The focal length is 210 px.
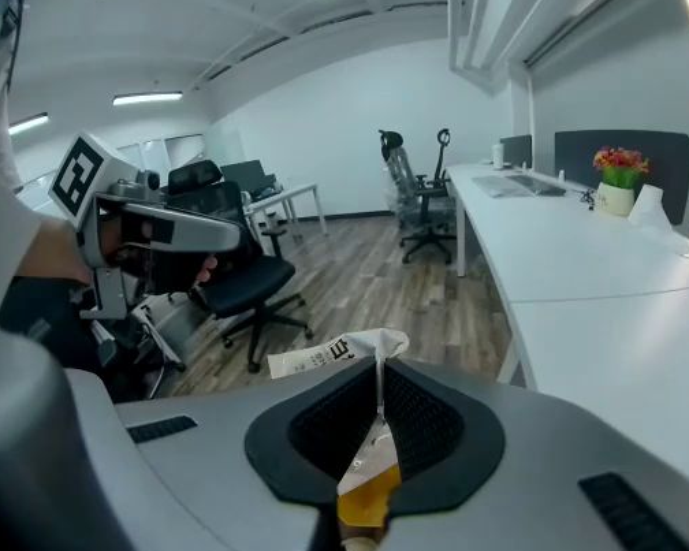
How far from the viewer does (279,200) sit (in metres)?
2.100

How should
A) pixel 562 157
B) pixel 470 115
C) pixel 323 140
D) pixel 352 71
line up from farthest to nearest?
pixel 323 140 > pixel 352 71 > pixel 470 115 > pixel 562 157

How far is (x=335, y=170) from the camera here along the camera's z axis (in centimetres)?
307.2

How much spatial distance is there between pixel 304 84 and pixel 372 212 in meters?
2.353

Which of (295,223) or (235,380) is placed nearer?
(235,380)

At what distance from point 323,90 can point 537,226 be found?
348.0 cm

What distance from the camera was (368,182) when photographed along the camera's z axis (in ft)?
9.754

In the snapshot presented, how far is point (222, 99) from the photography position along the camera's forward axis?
10.278 ft

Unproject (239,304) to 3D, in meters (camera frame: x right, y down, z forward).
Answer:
(-0.514, 0.143, 0.993)

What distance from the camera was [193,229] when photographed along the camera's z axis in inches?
6.22

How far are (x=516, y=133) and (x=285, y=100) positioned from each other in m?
3.368

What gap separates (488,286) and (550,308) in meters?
1.330

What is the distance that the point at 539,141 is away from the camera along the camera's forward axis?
1125 millimetres

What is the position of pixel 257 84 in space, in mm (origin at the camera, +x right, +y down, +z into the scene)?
(-1672, -3262, 2738)

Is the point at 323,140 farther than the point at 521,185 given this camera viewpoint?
Yes

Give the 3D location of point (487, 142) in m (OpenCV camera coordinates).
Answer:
(1.796, -1.723, 1.962)

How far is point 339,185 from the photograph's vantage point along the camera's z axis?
3185mm

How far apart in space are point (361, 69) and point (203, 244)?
11.227ft

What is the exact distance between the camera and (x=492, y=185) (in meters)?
0.636

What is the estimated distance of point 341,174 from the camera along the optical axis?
3.071 m

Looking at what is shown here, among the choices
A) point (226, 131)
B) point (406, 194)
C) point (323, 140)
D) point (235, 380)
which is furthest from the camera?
point (226, 131)

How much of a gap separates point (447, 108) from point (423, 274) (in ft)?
7.464

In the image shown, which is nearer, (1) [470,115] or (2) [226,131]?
(1) [470,115]
